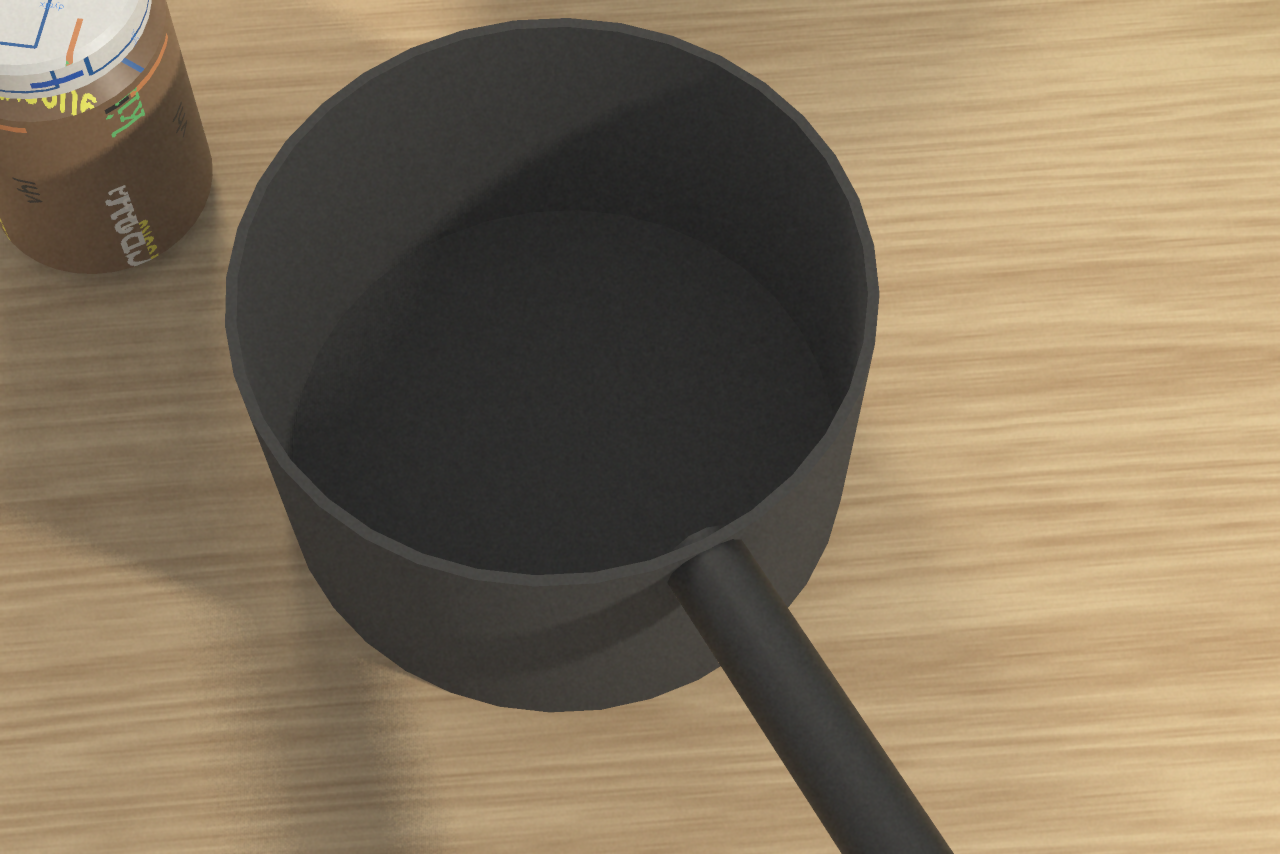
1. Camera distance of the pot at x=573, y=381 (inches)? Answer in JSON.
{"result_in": 29.0}
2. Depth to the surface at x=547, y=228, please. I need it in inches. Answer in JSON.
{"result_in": 29.9}
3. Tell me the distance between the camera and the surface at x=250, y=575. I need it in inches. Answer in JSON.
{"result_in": 28.1}
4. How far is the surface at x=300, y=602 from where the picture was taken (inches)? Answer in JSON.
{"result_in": 27.9}
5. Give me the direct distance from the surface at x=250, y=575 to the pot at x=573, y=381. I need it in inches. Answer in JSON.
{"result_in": 4.3}
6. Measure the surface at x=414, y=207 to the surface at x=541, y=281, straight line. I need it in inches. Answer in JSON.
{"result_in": 1.8}
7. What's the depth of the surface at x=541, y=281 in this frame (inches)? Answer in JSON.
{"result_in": 29.6}
